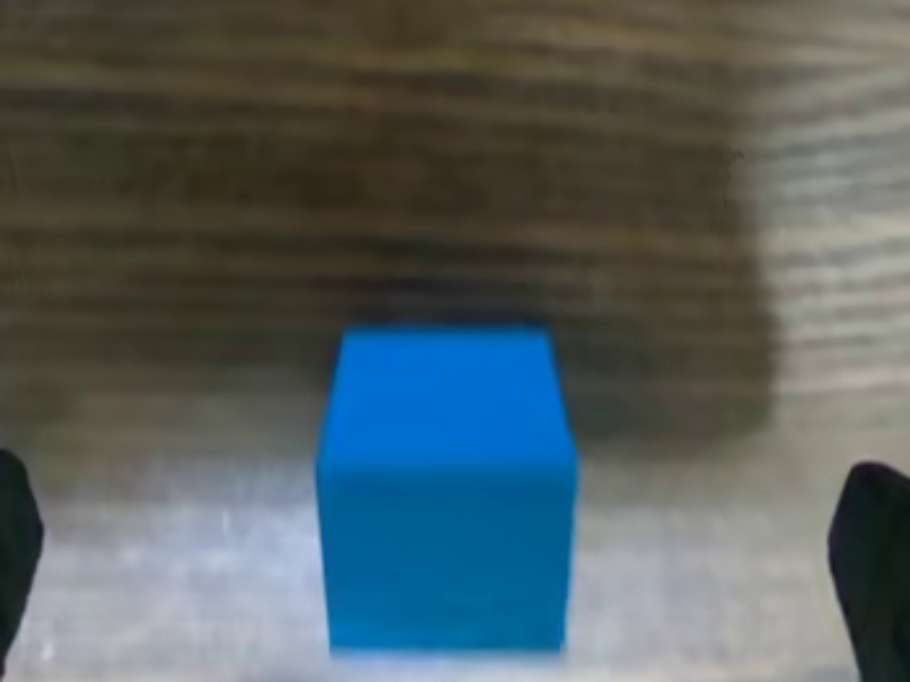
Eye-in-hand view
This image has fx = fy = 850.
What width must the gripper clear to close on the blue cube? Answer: 2.5 cm.
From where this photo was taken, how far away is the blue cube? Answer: 8.2 cm.
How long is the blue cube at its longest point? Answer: 3.6 cm.
